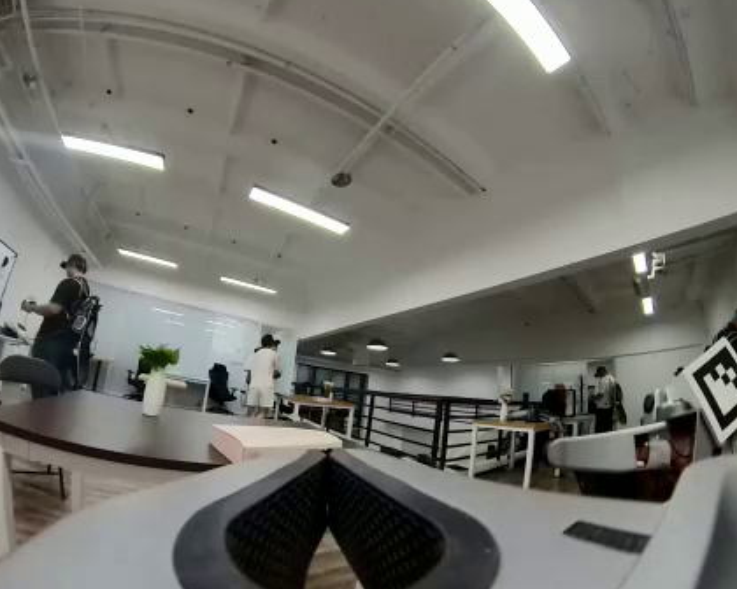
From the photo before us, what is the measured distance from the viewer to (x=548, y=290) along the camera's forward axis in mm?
5038

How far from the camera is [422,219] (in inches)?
158.83

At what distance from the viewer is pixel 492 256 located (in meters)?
2.935

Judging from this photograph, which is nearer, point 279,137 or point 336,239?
point 279,137

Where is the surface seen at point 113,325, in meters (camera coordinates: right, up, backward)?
(-5.257, -0.562, -3.993)

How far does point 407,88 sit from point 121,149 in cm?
282.8

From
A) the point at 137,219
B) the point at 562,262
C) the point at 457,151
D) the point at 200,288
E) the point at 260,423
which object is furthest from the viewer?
the point at 200,288

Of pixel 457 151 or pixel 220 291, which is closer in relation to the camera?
pixel 457 151

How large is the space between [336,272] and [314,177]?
2.626 m

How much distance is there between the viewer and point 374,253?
485.5 centimetres

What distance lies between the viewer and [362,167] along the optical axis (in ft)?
10.875

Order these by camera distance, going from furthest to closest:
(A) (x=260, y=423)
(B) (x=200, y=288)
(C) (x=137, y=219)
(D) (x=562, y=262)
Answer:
(B) (x=200, y=288) > (C) (x=137, y=219) > (D) (x=562, y=262) > (A) (x=260, y=423)

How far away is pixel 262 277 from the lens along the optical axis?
20.684 ft

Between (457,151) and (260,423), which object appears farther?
(457,151)

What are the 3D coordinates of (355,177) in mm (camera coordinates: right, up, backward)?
(-151, 1599, -3508)

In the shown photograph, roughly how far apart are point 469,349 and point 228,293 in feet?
18.727

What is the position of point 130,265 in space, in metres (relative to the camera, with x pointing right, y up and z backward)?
(-5.264, 0.756, -4.550)

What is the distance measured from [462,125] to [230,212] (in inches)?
153.46

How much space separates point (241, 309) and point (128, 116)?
4.539 meters

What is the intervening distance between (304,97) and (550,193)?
268.8 centimetres

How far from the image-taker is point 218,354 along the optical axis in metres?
5.277

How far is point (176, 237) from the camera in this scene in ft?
15.428

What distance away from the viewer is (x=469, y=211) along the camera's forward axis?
332.4 cm
